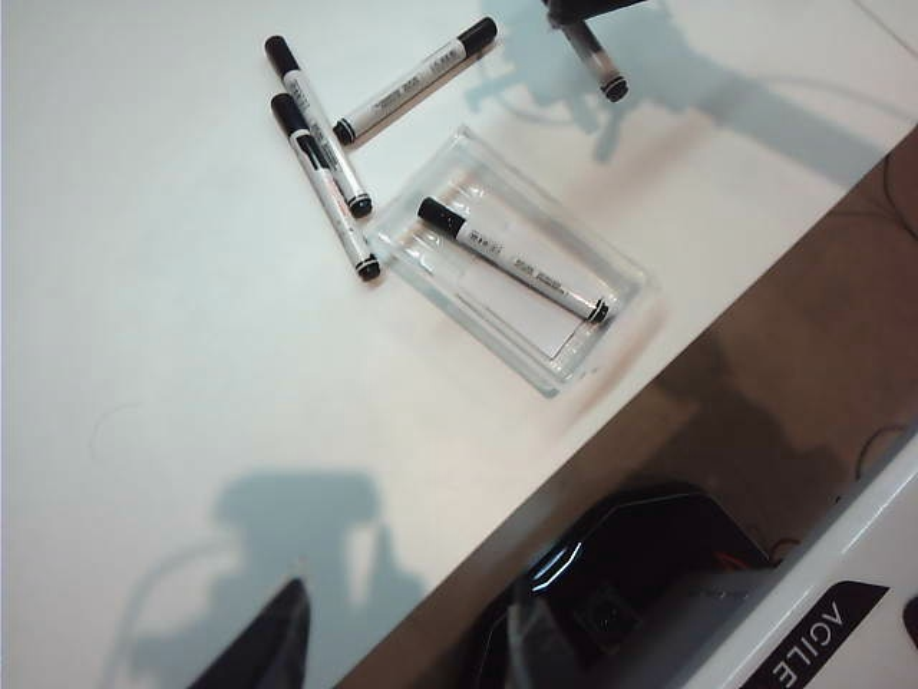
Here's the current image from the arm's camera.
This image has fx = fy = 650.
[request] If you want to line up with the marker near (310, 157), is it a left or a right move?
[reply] left
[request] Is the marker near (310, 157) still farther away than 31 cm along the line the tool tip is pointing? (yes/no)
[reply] yes
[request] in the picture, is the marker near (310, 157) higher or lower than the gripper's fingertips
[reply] higher
